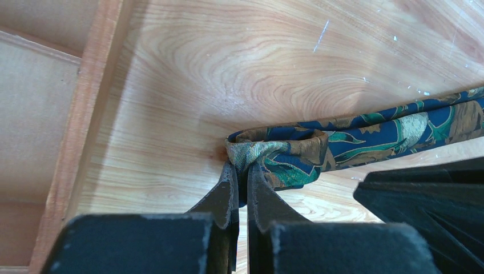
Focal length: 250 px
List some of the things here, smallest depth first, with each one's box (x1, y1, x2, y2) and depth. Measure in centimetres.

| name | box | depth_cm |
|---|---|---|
| wooden tray | [0, 0, 97, 273] | 10.9 |
| wooden tray | [29, 0, 484, 273] | 14.0 |

